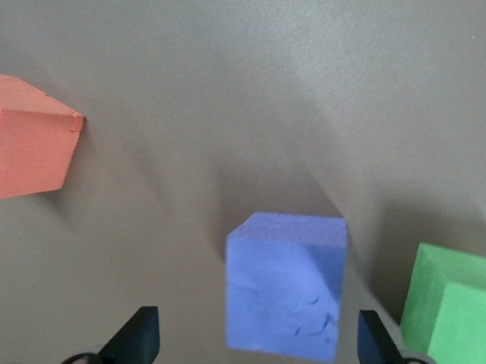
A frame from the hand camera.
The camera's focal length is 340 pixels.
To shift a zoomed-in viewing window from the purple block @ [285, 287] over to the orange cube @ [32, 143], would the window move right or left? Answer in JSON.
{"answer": "left"}
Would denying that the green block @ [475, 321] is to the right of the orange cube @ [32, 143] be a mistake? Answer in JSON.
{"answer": "yes"}
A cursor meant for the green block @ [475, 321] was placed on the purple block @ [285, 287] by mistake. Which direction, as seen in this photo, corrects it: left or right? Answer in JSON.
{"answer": "right"}
